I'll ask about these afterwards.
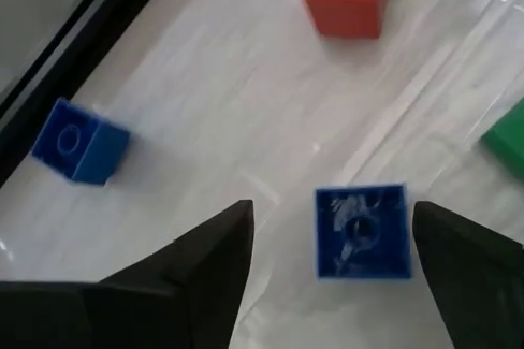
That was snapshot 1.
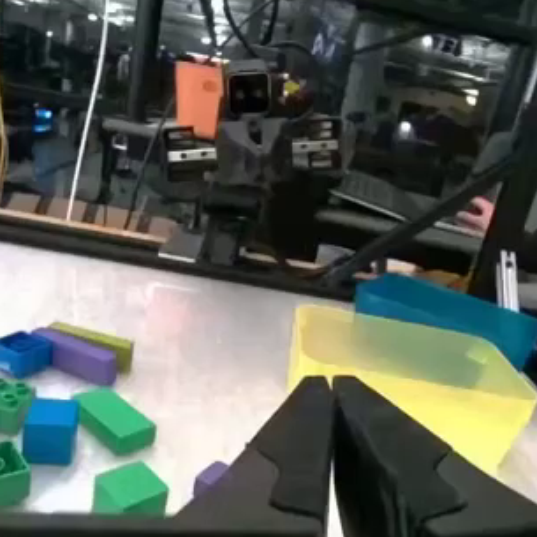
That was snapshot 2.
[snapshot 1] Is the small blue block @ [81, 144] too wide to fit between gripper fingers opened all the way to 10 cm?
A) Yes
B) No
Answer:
B
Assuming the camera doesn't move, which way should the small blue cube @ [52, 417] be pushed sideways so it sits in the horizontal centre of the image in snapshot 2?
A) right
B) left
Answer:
A
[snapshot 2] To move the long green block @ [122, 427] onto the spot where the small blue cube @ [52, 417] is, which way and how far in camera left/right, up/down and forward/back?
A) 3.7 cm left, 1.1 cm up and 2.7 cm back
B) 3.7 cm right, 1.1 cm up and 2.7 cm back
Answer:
A
